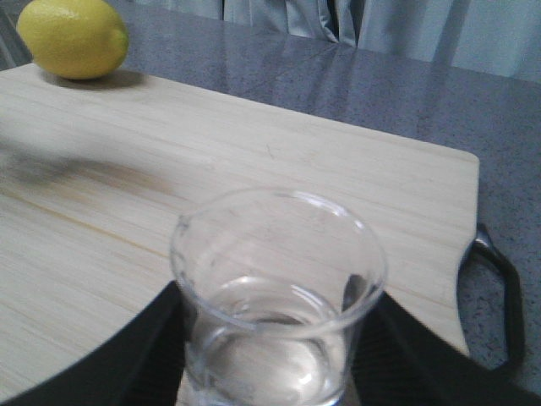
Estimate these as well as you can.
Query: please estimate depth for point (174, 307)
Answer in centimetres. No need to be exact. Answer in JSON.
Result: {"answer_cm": 9}
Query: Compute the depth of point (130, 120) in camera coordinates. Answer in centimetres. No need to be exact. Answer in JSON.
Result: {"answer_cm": 29}
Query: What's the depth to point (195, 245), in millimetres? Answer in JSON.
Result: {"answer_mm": 108}
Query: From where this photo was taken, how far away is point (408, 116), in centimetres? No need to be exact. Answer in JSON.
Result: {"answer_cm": 39}
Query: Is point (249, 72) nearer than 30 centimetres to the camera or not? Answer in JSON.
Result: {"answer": false}
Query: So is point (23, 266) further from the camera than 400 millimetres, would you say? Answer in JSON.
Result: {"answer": false}
